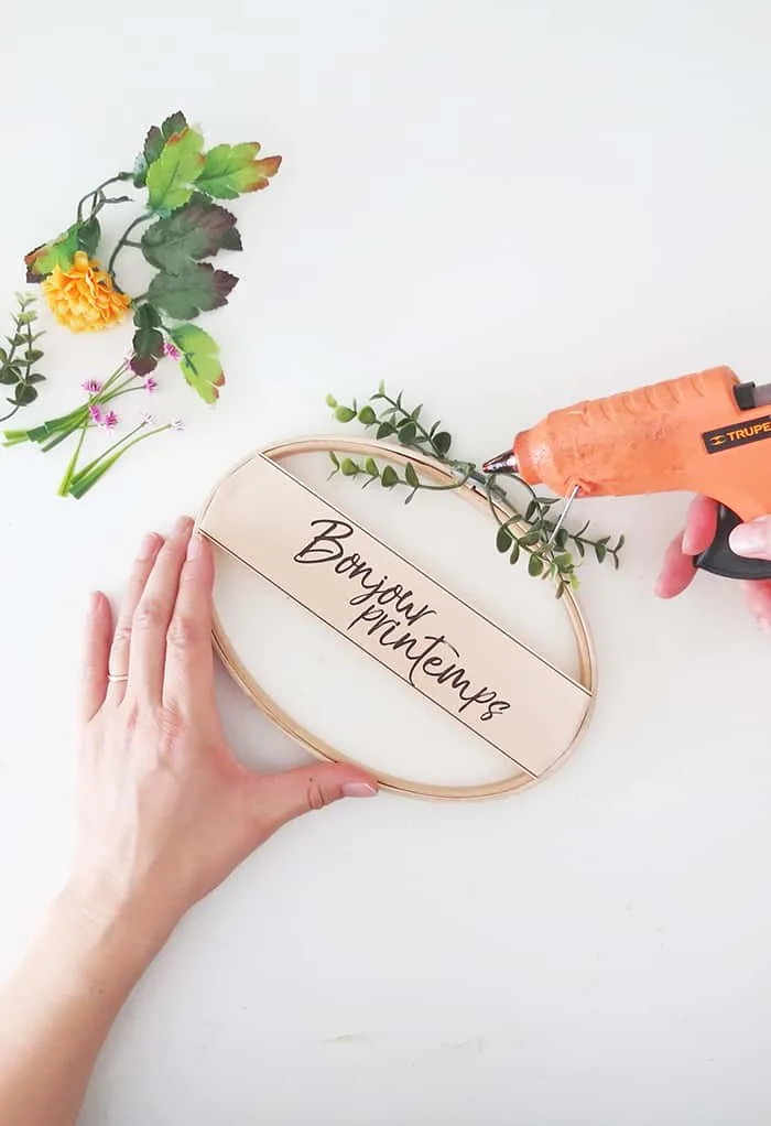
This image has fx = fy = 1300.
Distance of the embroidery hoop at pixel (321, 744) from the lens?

About 56.9 cm.

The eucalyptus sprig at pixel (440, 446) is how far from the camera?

About 56.2 cm.

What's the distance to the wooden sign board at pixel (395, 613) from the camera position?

About 56.2 cm.

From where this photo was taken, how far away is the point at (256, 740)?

About 57.7 cm.

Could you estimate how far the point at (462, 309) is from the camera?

About 56.7 cm.

